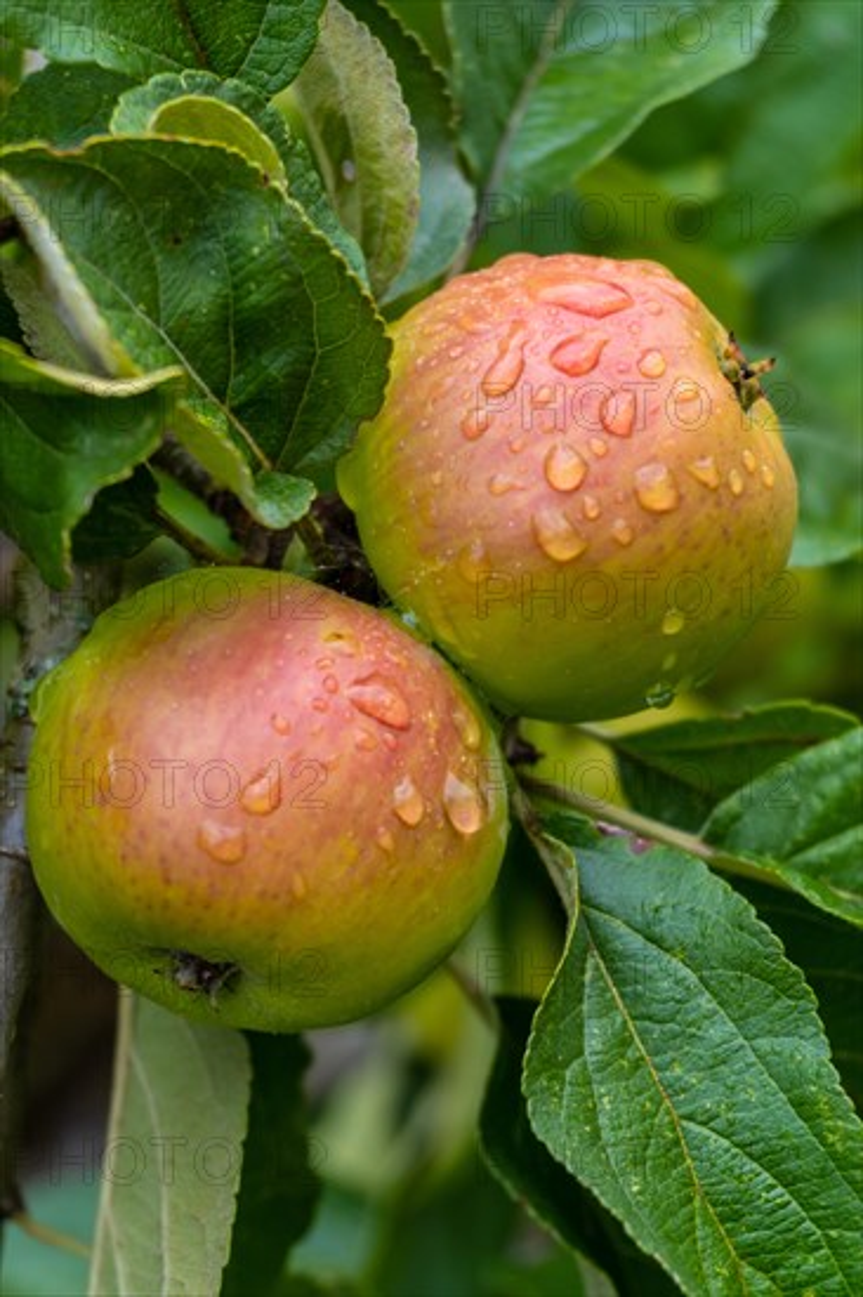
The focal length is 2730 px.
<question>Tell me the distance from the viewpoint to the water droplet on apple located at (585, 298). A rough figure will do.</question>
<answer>about 413 mm</answer>
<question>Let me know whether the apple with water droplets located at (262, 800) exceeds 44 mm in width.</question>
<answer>yes</answer>
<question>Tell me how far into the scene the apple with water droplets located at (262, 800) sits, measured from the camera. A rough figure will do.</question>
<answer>about 384 mm</answer>
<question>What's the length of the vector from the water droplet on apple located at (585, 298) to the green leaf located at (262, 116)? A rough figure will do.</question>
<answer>about 56 mm</answer>
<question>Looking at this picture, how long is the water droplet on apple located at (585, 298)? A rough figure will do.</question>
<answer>about 14 mm</answer>
